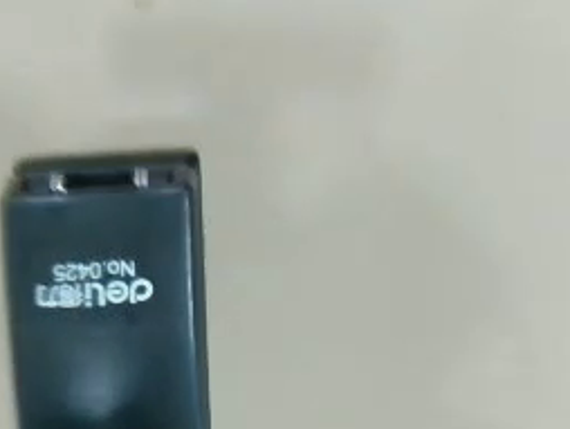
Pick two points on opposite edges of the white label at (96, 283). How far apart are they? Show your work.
Physical size: about 1.5 cm
Edges: (39, 283), (153, 283)
Size in the image = 153 - 39 = 114 px
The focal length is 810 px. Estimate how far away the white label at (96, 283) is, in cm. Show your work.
Distance from the camera = focal length * physical size / size in the image = 810 * 1.5 / 114 = 10.7 cm
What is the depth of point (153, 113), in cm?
24.8
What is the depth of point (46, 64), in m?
0.240
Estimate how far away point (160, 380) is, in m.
0.109
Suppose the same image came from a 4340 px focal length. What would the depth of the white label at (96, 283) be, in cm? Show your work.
Distance from the camera = focal length * physical size / size in the image = 4340 * 1.5 / 114 = 57.1 cm
